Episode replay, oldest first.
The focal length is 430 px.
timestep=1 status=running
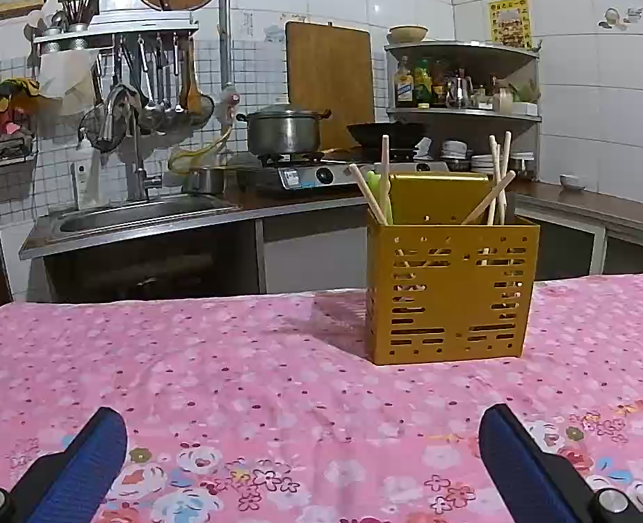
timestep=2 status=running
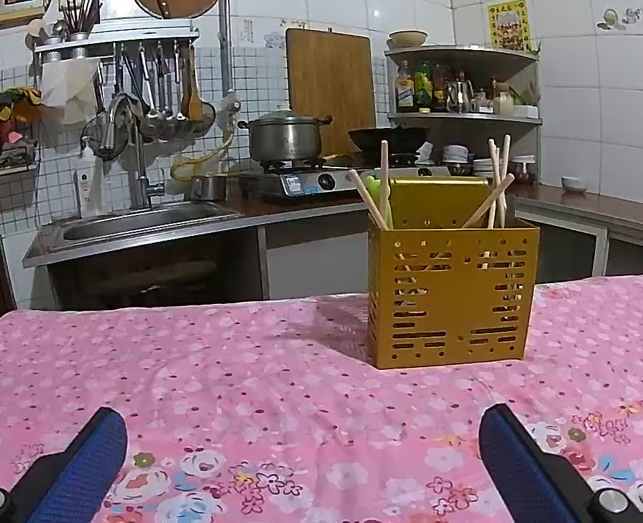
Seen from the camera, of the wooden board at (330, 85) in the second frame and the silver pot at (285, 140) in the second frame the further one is the wooden board.
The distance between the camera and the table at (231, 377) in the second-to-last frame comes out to 35.6cm.
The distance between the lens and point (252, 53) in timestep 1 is 155.6cm.
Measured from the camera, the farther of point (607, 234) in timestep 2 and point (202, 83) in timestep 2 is point (202, 83) in timestep 2.
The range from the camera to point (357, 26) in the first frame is 177.8cm.
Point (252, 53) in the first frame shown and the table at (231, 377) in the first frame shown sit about 153.0cm from each other.
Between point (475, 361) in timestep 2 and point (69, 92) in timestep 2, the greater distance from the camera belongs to point (69, 92) in timestep 2.
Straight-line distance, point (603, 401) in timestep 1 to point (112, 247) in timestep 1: 105.7cm.
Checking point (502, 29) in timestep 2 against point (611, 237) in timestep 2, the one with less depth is point (611, 237) in timestep 2.
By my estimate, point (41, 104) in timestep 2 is 107.2cm from the camera.
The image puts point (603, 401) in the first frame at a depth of 29.6cm.
